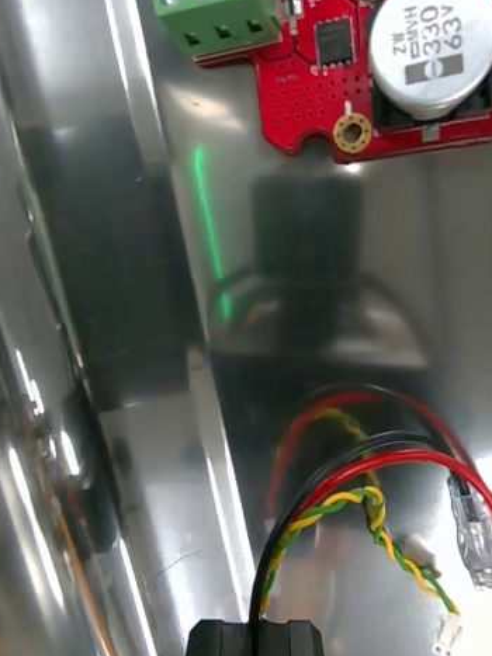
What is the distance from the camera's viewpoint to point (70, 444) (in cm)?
11.5

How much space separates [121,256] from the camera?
0.354 feet

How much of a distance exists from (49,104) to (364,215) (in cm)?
6.0

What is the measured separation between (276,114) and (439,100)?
1.17 inches

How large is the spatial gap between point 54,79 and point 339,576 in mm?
114

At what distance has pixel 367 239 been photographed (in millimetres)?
102

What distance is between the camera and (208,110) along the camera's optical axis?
0.100 m

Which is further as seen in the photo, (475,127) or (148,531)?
(148,531)

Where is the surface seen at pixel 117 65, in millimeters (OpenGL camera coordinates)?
(-23, 46, -101)

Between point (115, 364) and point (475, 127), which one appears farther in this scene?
point (115, 364)

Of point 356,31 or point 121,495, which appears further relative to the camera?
point 121,495

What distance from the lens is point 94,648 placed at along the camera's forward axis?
0.380 ft

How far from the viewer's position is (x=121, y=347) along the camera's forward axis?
112 mm

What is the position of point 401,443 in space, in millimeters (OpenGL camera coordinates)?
(31, -23, -108)

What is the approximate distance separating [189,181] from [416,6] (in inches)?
1.88

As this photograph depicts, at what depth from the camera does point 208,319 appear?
10.9 centimetres

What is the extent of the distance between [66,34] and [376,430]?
0.092 meters

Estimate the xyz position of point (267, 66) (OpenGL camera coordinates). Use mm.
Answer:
(4, 42, -92)

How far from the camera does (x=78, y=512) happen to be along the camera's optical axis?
0.115m

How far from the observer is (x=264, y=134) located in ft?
0.311

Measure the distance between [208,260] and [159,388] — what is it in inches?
1.10
